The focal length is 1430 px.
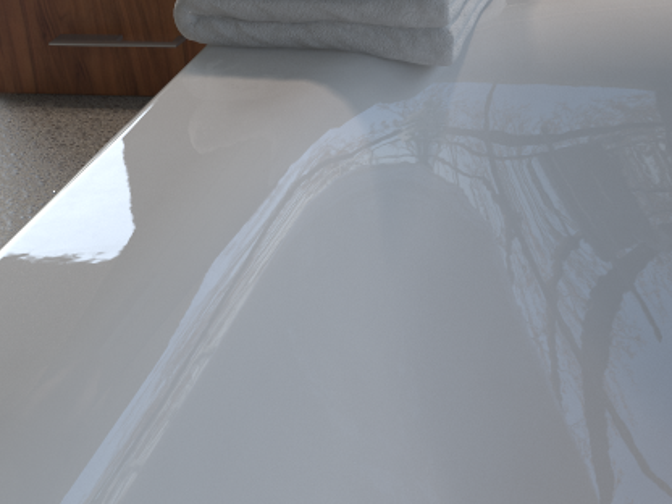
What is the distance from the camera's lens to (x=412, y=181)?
1.41 meters

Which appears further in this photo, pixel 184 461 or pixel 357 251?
pixel 357 251

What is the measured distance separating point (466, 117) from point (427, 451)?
362mm

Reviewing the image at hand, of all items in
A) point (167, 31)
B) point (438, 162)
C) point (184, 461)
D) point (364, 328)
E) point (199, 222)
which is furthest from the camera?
point (167, 31)

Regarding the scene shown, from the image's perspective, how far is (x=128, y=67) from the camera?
9.35 feet

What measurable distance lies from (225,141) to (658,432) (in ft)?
1.88

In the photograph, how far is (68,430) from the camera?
890mm

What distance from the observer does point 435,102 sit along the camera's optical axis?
4.78 ft

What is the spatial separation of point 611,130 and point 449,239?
23 cm

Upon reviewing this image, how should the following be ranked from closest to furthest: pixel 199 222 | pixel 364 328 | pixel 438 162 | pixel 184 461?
pixel 184 461 < pixel 199 222 < pixel 364 328 < pixel 438 162

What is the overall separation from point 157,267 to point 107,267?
4 centimetres

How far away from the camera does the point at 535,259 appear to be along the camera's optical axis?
1.50 meters

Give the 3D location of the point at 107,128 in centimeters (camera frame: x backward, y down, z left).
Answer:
(-273, -23, 43)

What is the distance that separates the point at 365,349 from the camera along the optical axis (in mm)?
1277

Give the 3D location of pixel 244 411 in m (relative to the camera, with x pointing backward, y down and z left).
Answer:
(-1.05, 0.11, 0.07)

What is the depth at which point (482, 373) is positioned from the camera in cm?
142

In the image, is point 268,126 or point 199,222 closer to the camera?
point 199,222

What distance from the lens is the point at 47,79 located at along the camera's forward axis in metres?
2.91

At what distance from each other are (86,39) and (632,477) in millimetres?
1682

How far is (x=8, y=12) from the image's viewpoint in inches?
113

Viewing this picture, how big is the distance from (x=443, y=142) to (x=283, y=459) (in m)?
0.48

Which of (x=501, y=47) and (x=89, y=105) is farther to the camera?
(x=89, y=105)

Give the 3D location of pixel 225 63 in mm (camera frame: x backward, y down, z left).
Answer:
(-1458, -191, 112)
